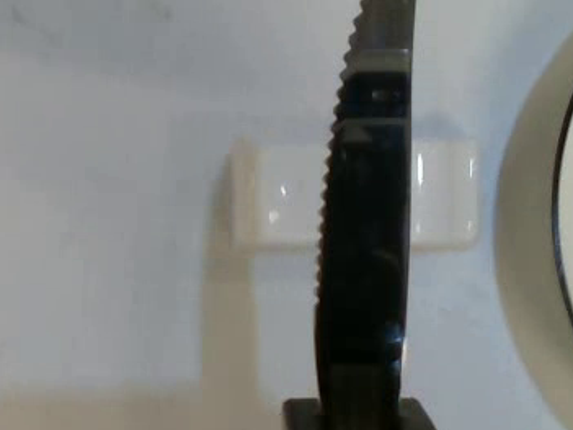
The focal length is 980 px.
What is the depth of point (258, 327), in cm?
32.1
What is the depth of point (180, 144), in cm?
32.6
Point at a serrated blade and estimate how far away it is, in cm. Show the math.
Pixel: (363, 255)
Edges: (324, 182), (409, 186)
Apparent size = √((409 - 324)² + (186 - 182)²) = 85 px
Real size ≈ 1.3 cm
Depth = focal length × real size / apparent size = 980 × 1.3 / 85 = 15.0 cm
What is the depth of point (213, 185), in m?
0.324
